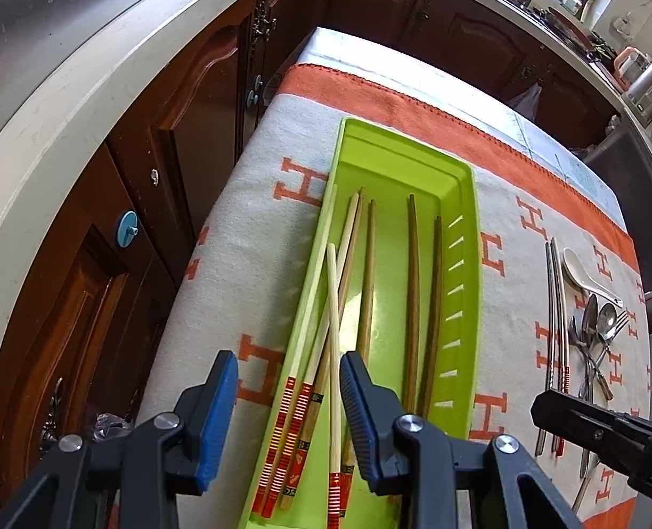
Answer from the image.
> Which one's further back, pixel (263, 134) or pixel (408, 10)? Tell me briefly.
Comparing how far pixel (263, 134) and pixel (408, 10) are from the camera, the farther is pixel (408, 10).
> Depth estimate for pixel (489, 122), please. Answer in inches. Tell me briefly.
Pixel (489, 122) sits 15.4in from the camera.
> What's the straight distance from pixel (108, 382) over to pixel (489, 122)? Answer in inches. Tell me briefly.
Pixel (108, 382) and pixel (489, 122) are 23.3in apart.
